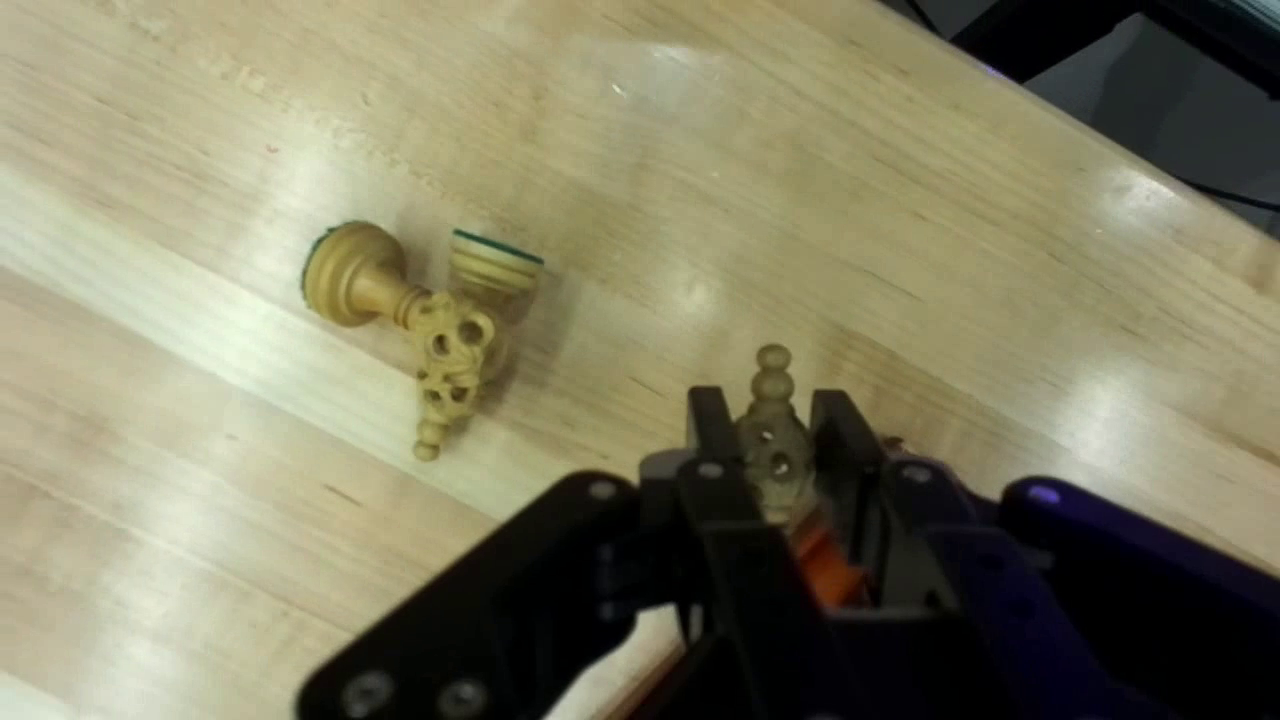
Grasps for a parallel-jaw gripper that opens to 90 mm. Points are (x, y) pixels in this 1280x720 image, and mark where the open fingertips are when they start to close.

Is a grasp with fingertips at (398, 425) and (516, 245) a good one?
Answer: Yes

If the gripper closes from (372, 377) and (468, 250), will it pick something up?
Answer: Yes

